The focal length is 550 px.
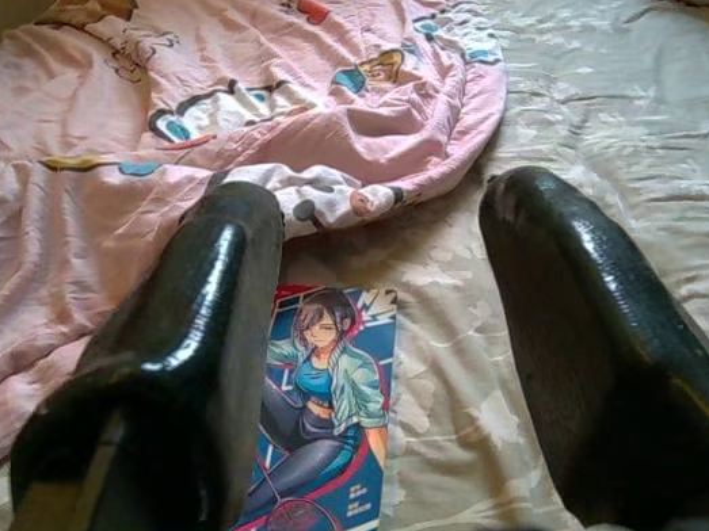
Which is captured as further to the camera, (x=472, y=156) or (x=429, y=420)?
(x=472, y=156)

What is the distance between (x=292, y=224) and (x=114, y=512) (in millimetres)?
373

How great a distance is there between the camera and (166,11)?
849 mm

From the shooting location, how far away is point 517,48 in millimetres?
795

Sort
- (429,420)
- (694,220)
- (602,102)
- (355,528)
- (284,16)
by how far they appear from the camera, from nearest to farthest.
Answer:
(355,528)
(429,420)
(694,220)
(602,102)
(284,16)

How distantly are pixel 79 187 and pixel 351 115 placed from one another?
0.259m

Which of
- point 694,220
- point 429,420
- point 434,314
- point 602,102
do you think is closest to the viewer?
point 429,420

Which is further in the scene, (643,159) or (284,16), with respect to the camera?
(284,16)

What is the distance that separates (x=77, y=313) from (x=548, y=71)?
0.657 meters

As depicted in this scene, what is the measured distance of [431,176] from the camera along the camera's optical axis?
1.658 feet

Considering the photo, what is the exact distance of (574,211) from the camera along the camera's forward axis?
72 mm

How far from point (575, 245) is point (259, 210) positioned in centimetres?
4.5

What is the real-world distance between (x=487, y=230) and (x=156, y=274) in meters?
0.057

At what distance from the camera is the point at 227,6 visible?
862 mm

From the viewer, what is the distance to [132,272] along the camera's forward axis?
1.381ft

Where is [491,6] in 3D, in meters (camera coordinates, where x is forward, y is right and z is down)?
(0.900, 0.227, -0.433)

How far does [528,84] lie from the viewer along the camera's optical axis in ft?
2.352

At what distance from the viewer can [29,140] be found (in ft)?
1.939

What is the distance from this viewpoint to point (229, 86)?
26.67 inches

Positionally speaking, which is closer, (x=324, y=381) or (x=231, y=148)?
(x=324, y=381)

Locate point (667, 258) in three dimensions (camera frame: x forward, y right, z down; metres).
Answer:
(0.483, 0.286, -0.007)

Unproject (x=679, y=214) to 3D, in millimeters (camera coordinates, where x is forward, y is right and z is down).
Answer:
(526, 324, -51)

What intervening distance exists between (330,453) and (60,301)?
0.237m
